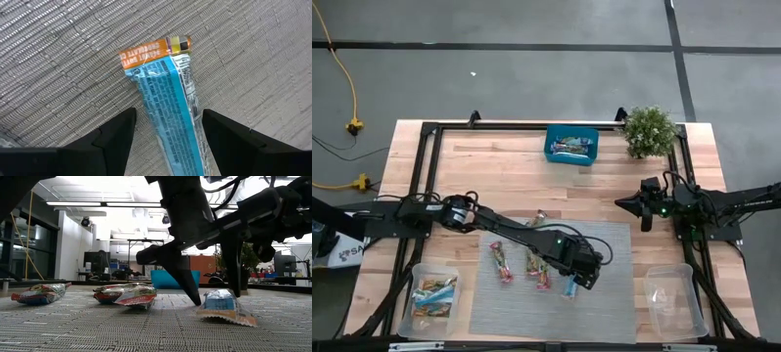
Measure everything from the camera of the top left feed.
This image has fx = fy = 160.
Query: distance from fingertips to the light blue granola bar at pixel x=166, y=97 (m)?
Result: It measures 0.026 m.
